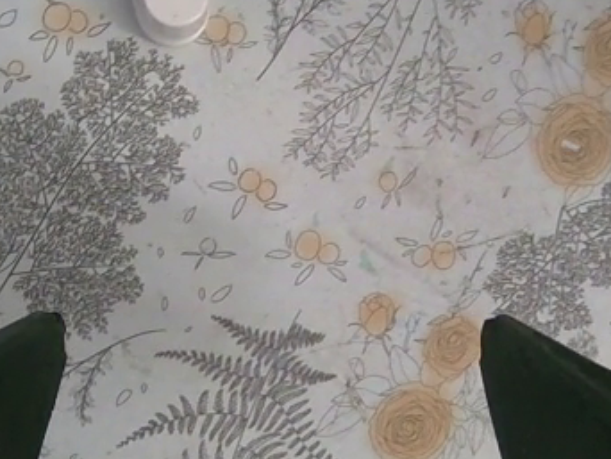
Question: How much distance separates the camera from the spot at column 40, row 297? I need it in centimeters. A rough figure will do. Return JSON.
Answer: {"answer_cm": 27}

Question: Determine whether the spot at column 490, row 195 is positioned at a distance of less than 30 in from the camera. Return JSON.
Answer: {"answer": true}

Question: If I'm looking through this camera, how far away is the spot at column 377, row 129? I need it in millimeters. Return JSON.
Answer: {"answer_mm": 292}

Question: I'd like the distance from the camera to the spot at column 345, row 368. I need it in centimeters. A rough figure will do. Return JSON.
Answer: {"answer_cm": 31}

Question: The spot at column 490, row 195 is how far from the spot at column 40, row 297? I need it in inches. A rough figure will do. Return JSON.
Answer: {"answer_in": 8}

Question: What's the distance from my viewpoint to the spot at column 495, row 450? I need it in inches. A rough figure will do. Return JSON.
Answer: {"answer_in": 13}

